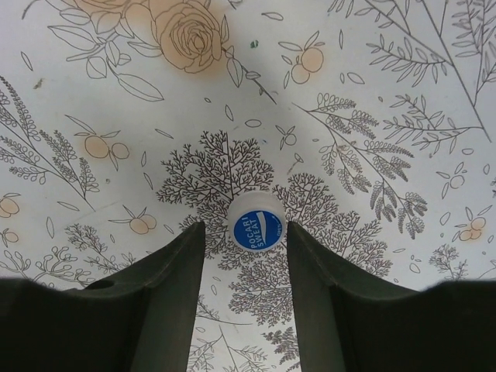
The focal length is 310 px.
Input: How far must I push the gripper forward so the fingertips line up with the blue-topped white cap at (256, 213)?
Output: To be level with the blue-topped white cap at (256, 213), the gripper must still advance 0.5 centimetres.
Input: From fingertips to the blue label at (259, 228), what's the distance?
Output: Straight-line range from the fingertips to the blue label at (259, 228): 0.7 centimetres.
